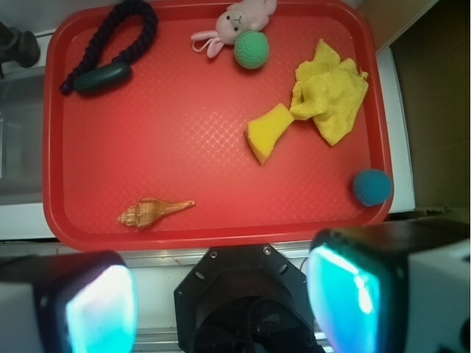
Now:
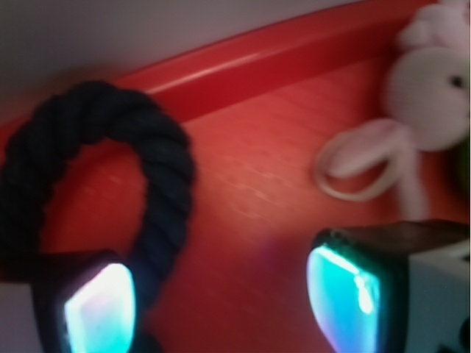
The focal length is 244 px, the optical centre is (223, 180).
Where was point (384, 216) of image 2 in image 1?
[209, 61]
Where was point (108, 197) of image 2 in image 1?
[132, 34]
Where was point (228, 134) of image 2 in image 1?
[172, 27]
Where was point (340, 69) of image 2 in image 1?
[215, 18]
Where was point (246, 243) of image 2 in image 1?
[165, 56]
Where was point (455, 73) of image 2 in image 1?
[228, 15]
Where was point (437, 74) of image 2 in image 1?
[224, 16]
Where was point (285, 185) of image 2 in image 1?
[182, 44]
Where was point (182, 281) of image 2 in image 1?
[144, 60]
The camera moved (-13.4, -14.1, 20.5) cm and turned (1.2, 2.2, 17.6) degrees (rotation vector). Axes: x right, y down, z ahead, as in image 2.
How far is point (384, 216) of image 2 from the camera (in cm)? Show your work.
In image 1: (209, 61)
Lens distortion: too large to triangulate
Depth by eye ≈ 9.2 cm
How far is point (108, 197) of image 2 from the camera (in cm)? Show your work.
In image 1: (132, 34)
Lens distortion: too large to triangulate
Depth by eye ≈ 9.1 cm
